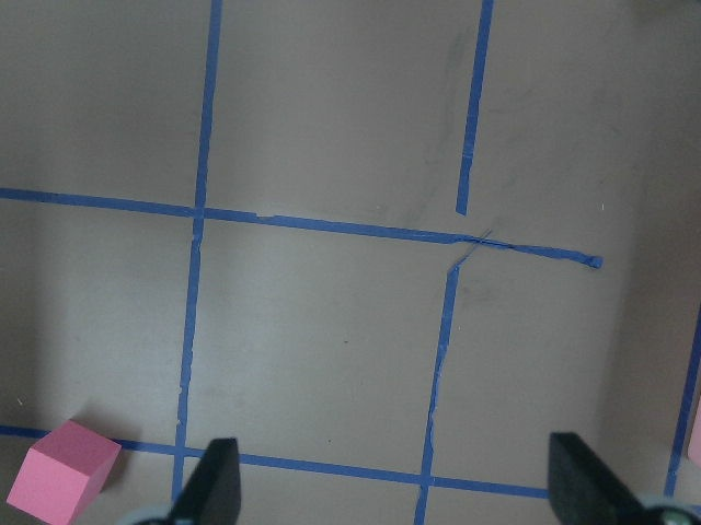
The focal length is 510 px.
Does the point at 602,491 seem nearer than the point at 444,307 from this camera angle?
Yes

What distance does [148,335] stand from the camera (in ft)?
1.615

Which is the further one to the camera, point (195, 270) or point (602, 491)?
point (195, 270)

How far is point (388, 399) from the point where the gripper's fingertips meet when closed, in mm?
340

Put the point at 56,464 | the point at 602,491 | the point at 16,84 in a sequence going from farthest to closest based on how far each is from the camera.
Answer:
the point at 16,84
the point at 56,464
the point at 602,491

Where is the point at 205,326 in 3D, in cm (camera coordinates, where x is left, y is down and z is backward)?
(14.1, 6.0, -48.9)

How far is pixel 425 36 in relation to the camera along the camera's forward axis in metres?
0.456

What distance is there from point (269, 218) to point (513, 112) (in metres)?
0.243

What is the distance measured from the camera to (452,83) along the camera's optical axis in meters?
0.459

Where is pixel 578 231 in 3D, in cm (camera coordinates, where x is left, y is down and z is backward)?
(-21.0, -3.1, -47.0)

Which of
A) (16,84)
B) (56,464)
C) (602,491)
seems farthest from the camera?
(16,84)

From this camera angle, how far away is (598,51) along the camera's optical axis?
453mm

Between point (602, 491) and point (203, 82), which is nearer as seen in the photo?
point (602, 491)

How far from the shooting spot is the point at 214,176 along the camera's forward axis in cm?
47.4

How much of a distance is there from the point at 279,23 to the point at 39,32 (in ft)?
0.730

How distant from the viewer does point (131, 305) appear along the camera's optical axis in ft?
1.606

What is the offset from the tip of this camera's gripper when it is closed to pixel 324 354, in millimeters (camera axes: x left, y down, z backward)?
(38, 29, -328)

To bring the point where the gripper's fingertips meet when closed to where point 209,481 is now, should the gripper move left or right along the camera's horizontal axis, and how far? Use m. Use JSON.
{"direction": "left", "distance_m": 0.046}

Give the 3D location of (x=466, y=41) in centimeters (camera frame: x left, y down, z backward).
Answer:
(-10.2, -20.1, -45.5)

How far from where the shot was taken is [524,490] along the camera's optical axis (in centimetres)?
49.6

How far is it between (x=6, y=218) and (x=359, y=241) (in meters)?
0.339

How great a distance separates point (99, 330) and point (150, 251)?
0.095m

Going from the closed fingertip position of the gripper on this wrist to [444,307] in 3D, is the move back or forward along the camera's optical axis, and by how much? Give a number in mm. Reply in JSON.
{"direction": "forward", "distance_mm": 320}

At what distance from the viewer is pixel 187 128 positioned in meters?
0.470

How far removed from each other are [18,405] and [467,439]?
44.6 centimetres

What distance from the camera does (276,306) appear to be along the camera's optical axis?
1.592 feet

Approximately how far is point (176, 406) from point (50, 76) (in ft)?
1.095
